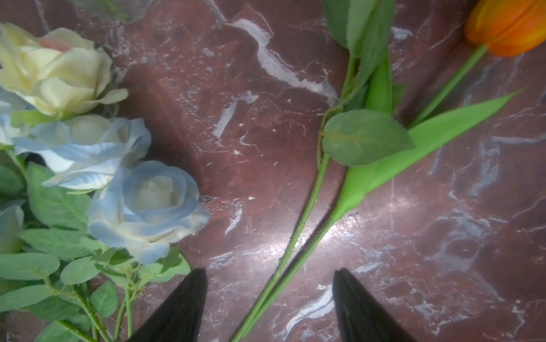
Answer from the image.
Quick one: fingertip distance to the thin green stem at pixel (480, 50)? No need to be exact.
The gap is 0.17 m.
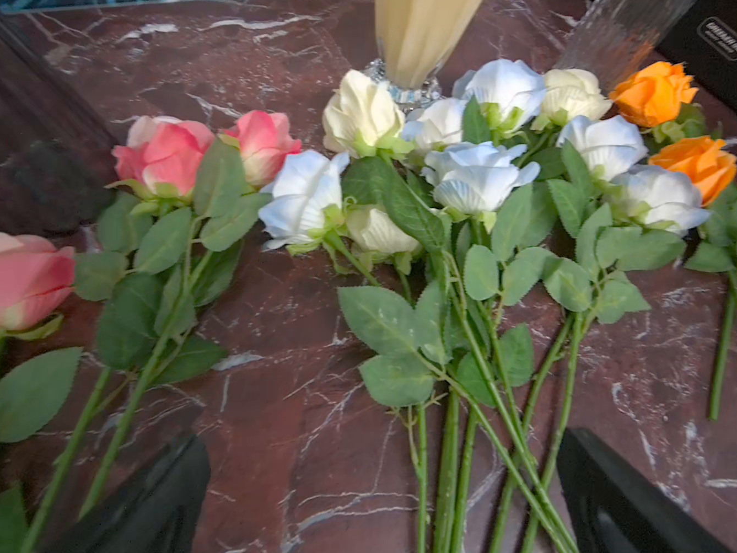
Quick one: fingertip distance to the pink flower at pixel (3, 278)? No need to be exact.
The gap is 0.25 m.
